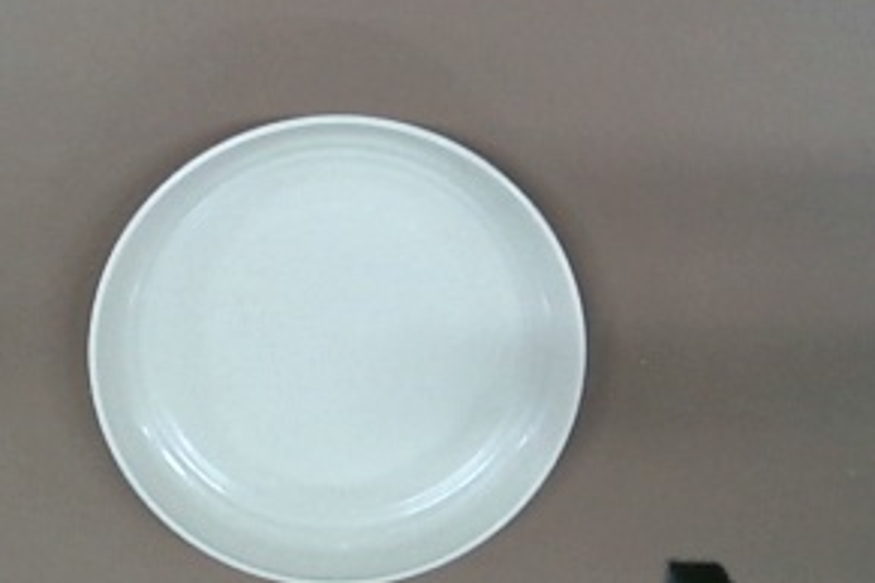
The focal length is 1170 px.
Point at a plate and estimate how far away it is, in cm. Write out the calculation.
Pixel: (335, 353)
Opposite edges: (91, 351), (584, 351)
Span in the image = 584 - 91 = 493 px
Real span ≈ 19.7 cm
Depth = focal length · real span / span in the image = 1170 · 19.7 / 493 = 46.8 cm
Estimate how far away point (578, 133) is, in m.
0.478
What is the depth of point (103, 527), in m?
0.500
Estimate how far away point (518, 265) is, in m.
0.475
